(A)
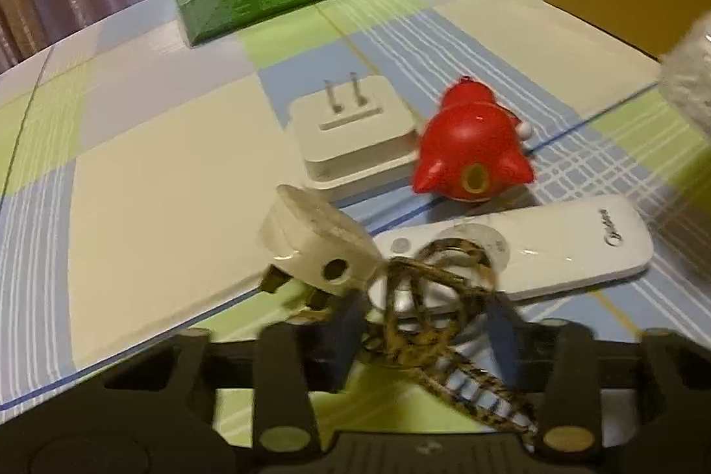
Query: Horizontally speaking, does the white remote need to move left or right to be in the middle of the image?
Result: left
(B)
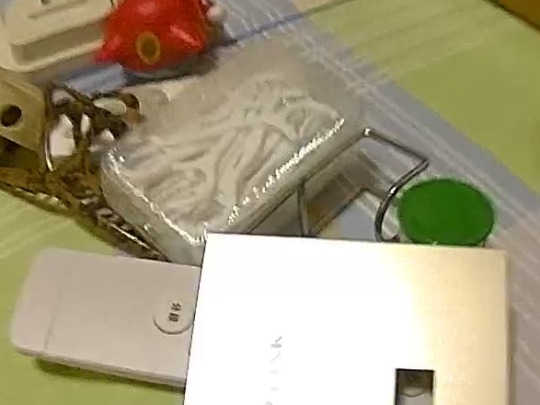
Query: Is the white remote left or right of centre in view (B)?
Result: left
